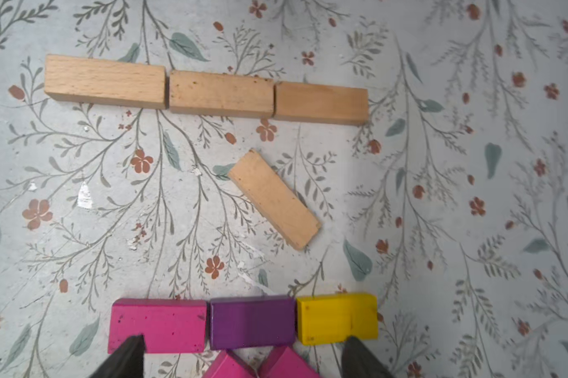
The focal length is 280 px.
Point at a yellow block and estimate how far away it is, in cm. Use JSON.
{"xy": [336, 316], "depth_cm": 20.3}
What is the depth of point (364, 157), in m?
0.233
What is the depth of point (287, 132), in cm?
22.4
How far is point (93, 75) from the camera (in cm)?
18.6
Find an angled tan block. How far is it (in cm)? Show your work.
Location: (253, 175)
Opposite edges: (238, 160), (310, 239)
Size in pixels = sqrt((310 - 238)**2 + (239 - 160)**2) = 107 px
True size ~ 7.5 cm
Depth = focal length * true size / size in pixels = 280 * 7.5 / 107 = 19.6 cm
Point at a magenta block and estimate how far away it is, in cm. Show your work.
Location: (170, 321)
Opposite edges: (110, 326), (205, 327)
Size in pixels = sqrt((205 - 110)**2 + (327 - 326)**2) = 95 px
True size ~ 6.0 cm
Depth = focal length * true size / size in pixels = 280 * 6.0 / 95 = 17.7 cm
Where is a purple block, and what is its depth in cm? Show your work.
Location: (250, 321)
Opposite edges: (210, 324), (294, 320)
Size in pixels = sqrt((294 - 210)**2 + (324 - 320)**2) = 84 px
True size ~ 5.9 cm
Depth = focal length * true size / size in pixels = 280 * 5.9 / 84 = 19.7 cm
